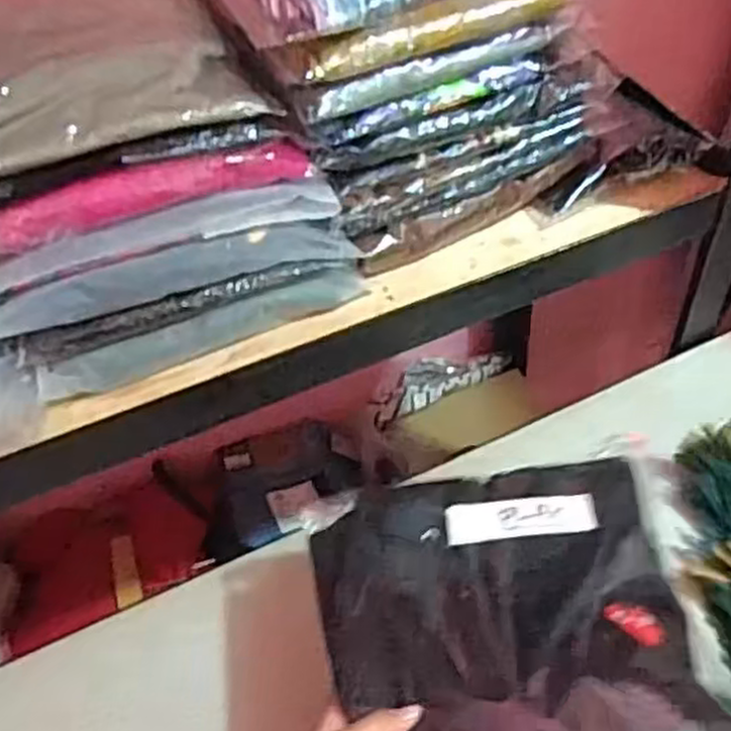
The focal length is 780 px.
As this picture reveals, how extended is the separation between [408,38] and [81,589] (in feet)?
3.10

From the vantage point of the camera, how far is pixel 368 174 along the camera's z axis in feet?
2.14

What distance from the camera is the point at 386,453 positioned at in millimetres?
1281

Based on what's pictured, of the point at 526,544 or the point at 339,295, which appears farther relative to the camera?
the point at 339,295

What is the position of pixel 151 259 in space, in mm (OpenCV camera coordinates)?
(-158, -78, 621)

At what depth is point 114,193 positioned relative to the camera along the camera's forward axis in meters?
0.58

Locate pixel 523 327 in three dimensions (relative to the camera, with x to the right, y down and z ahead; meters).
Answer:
(0.274, -0.062, 1.310)

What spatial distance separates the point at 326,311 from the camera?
676mm

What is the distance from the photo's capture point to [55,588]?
117.5cm

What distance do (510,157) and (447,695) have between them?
1.484 feet

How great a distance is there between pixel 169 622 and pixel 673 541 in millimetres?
447

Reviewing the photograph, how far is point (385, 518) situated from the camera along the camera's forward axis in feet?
1.93

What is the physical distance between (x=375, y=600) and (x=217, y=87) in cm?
38.2

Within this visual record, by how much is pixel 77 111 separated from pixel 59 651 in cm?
42.4

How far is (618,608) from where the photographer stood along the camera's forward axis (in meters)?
0.48

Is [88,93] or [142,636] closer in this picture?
[88,93]

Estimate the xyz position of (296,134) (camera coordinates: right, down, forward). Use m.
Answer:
(-0.048, -0.172, 0.608)

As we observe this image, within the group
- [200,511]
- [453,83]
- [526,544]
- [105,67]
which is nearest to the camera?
[526,544]

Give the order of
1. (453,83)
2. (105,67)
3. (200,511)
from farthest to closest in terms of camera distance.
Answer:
1. (200,511)
2. (453,83)
3. (105,67)

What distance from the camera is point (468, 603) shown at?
0.51 meters

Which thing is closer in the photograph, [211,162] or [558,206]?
[211,162]

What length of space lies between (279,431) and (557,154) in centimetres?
73.0

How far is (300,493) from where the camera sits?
127.5 cm
